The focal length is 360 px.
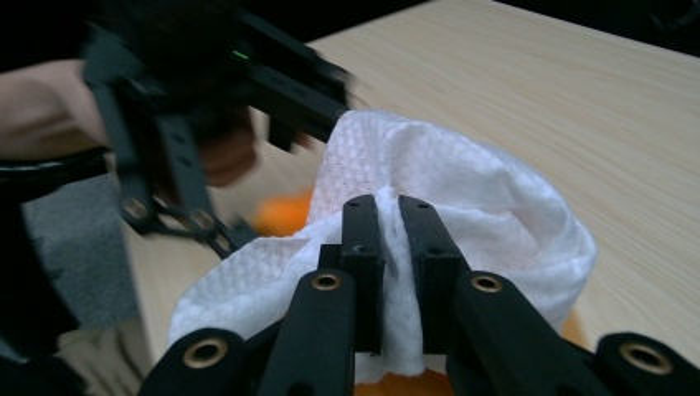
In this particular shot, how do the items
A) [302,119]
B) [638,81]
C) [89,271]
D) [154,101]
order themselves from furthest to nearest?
[89,271] → [638,81] → [302,119] → [154,101]

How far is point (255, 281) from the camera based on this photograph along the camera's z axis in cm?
10.1

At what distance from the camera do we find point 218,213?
0.300m

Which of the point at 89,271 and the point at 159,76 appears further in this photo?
the point at 89,271

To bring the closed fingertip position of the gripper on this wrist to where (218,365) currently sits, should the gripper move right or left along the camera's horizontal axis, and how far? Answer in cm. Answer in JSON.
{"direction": "left", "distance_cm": 2.8}

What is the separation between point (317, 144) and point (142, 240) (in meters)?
0.175

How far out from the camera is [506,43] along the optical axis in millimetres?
467

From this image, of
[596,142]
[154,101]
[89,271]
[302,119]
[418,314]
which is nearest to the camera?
[418,314]

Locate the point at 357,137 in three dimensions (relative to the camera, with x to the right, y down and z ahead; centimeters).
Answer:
(0.3, -2.3, 13.6)

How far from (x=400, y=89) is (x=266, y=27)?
265mm

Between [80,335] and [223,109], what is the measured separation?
33.5 cm

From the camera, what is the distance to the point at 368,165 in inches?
5.21

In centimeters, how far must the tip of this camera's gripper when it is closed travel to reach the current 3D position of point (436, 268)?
4.3

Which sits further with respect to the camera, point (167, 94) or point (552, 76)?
point (552, 76)

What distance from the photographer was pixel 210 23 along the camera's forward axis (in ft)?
0.452

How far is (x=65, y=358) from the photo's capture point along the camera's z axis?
1.078 feet

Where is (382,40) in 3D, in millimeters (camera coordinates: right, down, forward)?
(48, -227, 510)

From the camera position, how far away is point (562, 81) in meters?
0.391

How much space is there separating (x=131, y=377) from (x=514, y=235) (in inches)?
13.26

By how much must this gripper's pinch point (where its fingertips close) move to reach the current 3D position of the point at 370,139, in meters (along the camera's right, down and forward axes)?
(-0.001, -0.030, 0.021)

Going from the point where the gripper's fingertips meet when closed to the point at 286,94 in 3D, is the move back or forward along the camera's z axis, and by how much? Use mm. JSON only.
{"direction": "forward", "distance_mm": 42}

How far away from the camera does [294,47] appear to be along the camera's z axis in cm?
16.8

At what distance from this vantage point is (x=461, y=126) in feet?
1.155

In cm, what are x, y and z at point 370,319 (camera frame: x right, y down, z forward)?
(0.5, 2.5, 7.4)

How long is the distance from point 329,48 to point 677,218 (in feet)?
1.408

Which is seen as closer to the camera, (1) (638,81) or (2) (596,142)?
(2) (596,142)

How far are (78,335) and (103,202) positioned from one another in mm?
1203
